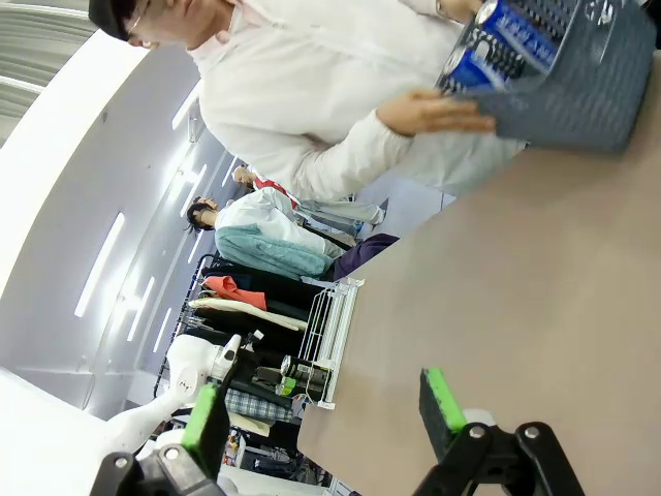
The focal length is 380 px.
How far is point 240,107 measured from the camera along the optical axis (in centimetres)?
63.4

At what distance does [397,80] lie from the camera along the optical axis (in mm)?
553

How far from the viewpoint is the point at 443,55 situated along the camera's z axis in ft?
1.752

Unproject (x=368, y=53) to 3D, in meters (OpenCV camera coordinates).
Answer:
(0.069, -0.331, 0.541)

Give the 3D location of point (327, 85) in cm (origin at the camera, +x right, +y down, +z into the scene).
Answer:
(0.5, -28.9, 58.0)

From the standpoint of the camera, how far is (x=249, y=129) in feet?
2.166

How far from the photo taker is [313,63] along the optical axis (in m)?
0.563

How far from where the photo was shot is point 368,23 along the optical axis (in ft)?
1.734

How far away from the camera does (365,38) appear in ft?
1.753

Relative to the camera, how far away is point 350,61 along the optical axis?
0.554 meters

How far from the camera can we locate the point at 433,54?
0.533 metres

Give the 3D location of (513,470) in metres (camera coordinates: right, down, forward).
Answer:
(0.054, 0.060, 0.086)

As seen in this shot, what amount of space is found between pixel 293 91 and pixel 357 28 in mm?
153
